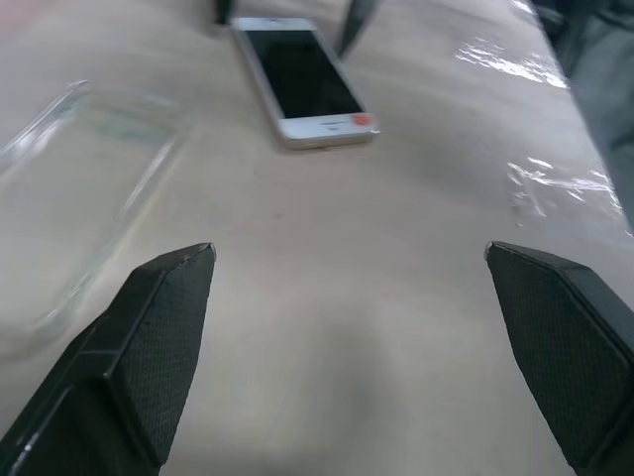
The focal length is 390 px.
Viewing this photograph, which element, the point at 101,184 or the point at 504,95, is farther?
the point at 504,95

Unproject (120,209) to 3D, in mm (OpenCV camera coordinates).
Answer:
(-76, -11, 150)

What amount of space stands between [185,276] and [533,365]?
73 millimetres

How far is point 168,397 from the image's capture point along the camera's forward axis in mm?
70

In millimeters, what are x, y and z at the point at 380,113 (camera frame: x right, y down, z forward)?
(37, -73, 225)

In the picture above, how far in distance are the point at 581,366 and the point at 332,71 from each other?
0.694 ft

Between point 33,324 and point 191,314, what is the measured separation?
2.80 inches

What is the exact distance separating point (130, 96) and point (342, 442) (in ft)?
0.591

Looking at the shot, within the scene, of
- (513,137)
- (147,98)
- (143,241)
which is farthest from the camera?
(513,137)

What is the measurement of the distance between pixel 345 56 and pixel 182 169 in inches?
5.64

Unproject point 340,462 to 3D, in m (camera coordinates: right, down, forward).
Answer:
(0.007, 0.066, 0.114)

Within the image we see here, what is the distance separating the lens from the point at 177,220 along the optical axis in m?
0.155

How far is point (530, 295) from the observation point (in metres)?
0.080

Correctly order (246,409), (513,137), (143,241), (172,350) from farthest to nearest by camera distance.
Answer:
(513,137) → (143,241) → (246,409) → (172,350)

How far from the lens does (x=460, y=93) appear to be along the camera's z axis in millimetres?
258

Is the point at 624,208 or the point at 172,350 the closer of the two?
the point at 172,350

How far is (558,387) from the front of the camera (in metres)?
0.071

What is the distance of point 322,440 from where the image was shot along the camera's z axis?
11.7 centimetres

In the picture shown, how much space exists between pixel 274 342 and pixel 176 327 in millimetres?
61

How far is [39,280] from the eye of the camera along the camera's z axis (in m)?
0.127

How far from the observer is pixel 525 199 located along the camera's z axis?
0.209m

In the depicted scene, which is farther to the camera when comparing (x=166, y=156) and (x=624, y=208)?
(x=624, y=208)

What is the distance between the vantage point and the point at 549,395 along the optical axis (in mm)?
73
